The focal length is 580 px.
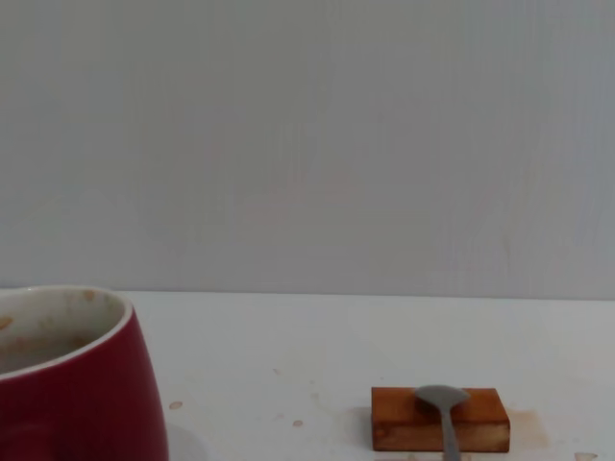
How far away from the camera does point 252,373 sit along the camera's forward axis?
339 mm

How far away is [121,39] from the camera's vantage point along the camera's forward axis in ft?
1.320

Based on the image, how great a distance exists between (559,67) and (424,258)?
0.518 feet

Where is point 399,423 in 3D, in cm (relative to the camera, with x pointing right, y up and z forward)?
(3.8, -8.6, 26.4)

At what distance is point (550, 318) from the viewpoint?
40.3 cm

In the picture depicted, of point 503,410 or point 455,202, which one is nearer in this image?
point 503,410

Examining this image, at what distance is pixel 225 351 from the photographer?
366 millimetres

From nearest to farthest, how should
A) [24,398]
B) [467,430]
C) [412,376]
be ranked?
[24,398], [467,430], [412,376]

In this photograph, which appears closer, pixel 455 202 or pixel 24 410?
pixel 24 410

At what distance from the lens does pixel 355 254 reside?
0.438 m

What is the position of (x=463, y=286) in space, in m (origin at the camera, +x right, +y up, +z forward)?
(0.112, -0.041, 0.438)

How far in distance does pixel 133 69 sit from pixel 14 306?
228 mm

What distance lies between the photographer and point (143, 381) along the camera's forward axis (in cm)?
20.8

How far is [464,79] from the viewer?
39.1 cm

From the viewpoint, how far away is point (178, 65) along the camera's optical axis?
404 millimetres

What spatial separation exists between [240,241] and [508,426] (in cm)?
24.5

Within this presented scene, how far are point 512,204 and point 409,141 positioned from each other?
86mm

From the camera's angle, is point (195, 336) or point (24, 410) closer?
point (24, 410)

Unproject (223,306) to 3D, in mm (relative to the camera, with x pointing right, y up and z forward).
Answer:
(-67, -56, 433)

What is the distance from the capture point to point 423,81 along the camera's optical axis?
0.393 metres

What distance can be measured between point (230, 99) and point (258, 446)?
0.238m

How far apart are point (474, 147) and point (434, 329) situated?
0.422 ft

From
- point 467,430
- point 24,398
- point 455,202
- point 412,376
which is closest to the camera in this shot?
point 24,398
